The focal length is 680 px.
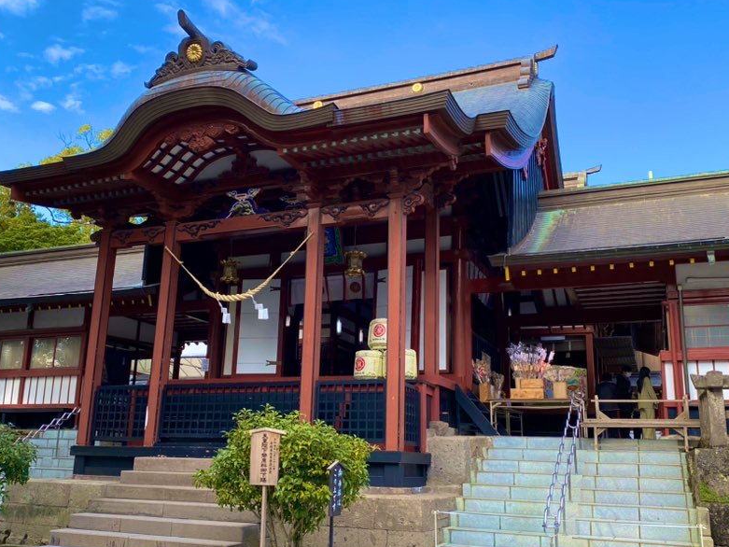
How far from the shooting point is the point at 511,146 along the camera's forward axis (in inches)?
374

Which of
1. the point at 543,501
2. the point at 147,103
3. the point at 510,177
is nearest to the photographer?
the point at 543,501

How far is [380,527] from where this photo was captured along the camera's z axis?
7.74 m

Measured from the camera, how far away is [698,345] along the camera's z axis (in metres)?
11.1

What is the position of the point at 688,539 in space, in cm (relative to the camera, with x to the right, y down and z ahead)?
(339, 279, 720)

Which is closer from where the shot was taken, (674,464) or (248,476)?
(248,476)

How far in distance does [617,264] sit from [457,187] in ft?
9.31

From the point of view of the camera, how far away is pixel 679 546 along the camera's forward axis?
277 inches

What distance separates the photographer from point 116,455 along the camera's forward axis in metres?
10.0

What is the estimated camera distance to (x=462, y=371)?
11.0 m

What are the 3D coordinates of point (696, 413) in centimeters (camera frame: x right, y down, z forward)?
(516, 217, 1073)

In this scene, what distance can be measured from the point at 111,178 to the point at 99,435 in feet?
12.9

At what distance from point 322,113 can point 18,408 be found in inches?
469

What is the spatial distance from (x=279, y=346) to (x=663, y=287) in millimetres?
6851

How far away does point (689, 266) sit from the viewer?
1121cm

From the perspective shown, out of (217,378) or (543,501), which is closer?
(543,501)

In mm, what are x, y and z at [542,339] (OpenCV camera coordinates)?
(4453, 1647, 17206)

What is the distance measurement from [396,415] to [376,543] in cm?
154

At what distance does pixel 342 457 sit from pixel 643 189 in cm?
975

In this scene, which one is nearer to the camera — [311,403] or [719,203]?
[311,403]

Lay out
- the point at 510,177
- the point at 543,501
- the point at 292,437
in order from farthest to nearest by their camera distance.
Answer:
1. the point at 510,177
2. the point at 543,501
3. the point at 292,437

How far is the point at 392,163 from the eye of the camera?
924 centimetres

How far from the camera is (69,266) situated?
18.5m
